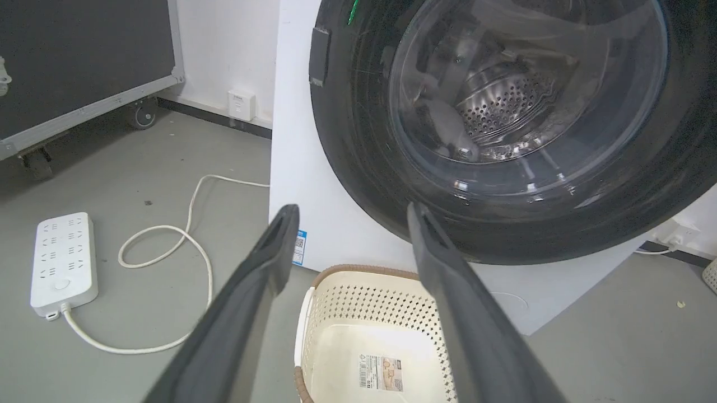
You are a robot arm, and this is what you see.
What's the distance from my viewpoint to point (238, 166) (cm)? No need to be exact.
92
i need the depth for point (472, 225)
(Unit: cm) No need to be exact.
41
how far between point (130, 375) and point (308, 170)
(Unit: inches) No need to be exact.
17
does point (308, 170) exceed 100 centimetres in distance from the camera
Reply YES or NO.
NO.
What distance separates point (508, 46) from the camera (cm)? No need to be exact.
33
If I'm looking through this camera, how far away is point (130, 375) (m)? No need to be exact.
0.42
